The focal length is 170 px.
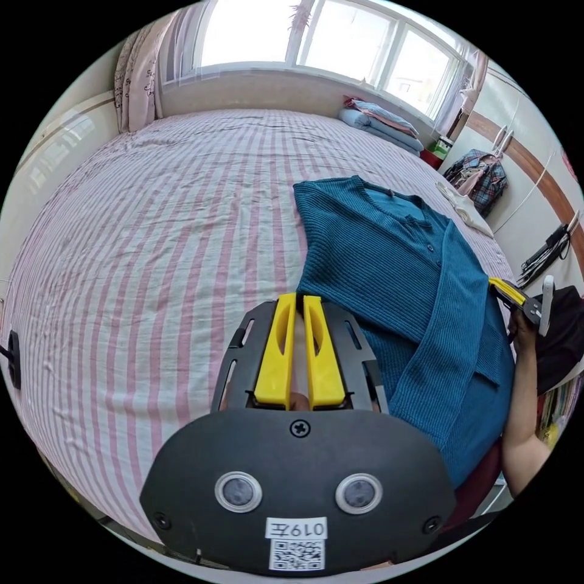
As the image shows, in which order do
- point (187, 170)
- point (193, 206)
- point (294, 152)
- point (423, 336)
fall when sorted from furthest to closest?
point (294, 152), point (187, 170), point (193, 206), point (423, 336)

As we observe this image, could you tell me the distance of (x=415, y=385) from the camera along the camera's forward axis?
20.3 centimetres

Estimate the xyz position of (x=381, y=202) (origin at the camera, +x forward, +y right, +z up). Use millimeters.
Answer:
(422, 254, 271)

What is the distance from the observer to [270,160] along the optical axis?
0.46 m

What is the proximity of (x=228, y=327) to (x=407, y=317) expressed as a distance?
0.917 ft

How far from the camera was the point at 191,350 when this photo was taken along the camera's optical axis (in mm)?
197

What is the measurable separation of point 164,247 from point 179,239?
0.107 feet

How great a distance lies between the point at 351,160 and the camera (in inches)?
21.72

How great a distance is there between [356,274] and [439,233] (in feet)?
1.46

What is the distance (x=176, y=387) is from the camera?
171mm

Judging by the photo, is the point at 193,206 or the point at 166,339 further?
the point at 193,206

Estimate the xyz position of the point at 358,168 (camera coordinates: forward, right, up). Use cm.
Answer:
(52.0, 24.4, 48.2)

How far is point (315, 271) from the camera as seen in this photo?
248 millimetres

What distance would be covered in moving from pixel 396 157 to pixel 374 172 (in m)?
0.58

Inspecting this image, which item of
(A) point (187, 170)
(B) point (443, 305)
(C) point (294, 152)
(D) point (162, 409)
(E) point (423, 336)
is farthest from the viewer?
(C) point (294, 152)

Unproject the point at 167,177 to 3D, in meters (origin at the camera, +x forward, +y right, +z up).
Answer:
(0.355, -0.382, 0.354)

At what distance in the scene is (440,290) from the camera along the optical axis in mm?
279

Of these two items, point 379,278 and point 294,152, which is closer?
point 379,278

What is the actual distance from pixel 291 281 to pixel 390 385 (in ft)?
0.72

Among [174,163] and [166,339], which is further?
[174,163]

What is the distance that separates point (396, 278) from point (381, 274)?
0.04 m

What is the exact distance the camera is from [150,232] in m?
0.27

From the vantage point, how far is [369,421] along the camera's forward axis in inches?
1.86
